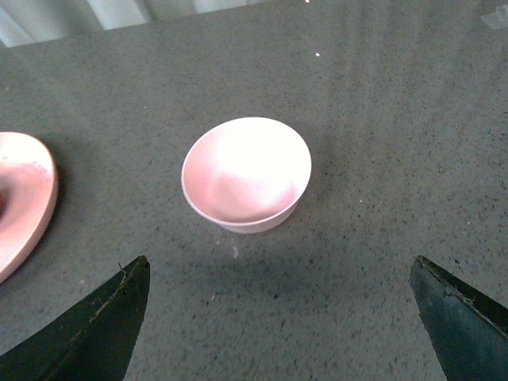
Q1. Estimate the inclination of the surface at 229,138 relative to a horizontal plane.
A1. 66 deg.

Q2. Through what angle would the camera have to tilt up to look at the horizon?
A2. 56 deg.

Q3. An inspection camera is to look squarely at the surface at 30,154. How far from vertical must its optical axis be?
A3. 45 deg.

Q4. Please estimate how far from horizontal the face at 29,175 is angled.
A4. 9 deg.

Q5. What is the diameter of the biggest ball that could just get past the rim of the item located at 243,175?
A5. 11.4 centimeters.

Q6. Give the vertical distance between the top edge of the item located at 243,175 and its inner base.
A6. 4.2 centimeters.

